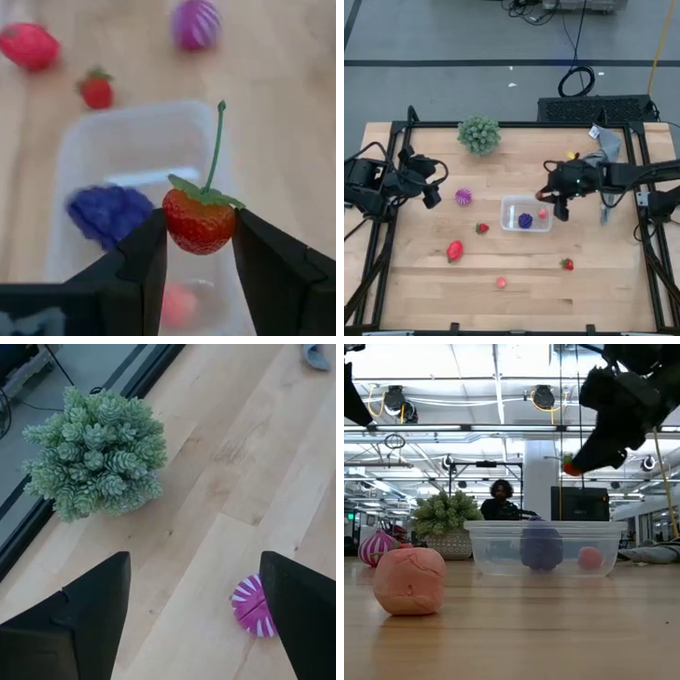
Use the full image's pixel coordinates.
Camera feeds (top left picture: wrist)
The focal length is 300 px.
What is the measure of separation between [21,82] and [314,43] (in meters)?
0.328

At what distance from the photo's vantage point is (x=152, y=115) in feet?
0.785

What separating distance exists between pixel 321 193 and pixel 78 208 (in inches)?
7.25

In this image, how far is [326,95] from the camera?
283 mm

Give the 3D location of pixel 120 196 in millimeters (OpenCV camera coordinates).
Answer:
(-32, 20, 208)

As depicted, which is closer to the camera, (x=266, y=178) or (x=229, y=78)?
(x=266, y=178)

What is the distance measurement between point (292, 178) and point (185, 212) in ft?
0.587

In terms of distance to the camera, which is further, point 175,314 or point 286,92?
point 286,92

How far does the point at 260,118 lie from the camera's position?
0.281m

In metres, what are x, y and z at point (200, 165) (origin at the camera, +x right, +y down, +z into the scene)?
(0.029, -0.002, 0.263)

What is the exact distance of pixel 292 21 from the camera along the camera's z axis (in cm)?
34.1

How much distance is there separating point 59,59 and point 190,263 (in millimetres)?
285

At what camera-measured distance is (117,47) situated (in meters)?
0.358

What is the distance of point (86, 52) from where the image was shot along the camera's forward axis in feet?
1.191

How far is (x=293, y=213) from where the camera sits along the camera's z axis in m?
0.233

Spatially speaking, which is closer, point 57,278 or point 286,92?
point 57,278

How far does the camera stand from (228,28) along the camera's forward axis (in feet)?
1.146
